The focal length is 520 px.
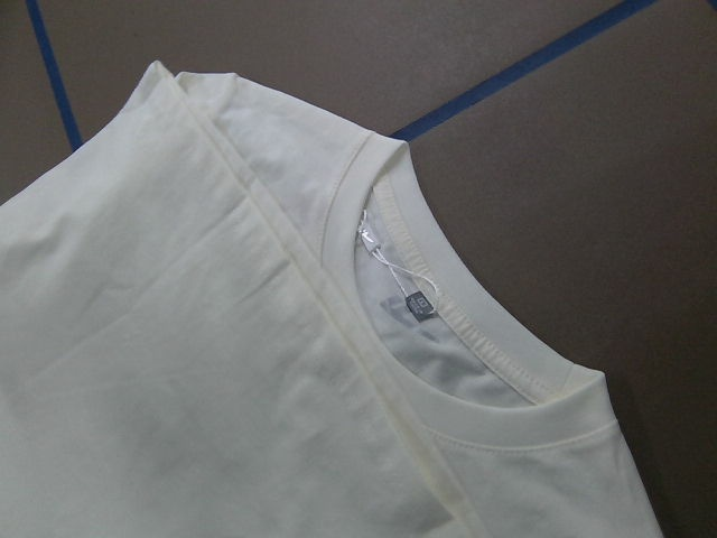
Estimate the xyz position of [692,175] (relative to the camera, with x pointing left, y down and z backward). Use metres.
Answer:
(-0.174, -0.048, -0.269)

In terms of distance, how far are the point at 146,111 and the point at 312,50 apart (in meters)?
0.131

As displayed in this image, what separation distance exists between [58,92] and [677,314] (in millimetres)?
454

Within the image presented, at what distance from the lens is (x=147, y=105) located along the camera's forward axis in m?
0.378

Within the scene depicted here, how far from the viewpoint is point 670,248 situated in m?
0.265

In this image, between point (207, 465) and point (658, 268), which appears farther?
point (207, 465)

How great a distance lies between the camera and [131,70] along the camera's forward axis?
0.393 metres

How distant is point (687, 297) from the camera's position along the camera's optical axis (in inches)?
10.15

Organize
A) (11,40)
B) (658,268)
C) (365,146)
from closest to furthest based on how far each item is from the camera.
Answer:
(658,268)
(365,146)
(11,40)

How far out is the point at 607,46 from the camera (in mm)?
296

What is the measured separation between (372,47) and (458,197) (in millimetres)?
120

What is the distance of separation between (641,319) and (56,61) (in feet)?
1.509

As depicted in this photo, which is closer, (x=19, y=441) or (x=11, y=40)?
(x=19, y=441)

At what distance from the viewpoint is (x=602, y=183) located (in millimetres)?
281

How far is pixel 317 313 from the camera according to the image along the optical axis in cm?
30.6

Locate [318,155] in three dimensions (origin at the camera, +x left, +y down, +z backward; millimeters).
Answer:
(25, -68, -315)

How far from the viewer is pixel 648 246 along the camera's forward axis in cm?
26.8

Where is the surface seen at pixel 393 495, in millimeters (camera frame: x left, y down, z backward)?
(-18, 121, -274)

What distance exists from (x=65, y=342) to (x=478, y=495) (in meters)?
0.283

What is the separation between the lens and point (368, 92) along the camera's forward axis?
0.331 m

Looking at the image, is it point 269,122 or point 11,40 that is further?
point 11,40

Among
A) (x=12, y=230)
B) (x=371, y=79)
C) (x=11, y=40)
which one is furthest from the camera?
(x=11, y=40)

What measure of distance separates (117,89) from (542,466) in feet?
1.268
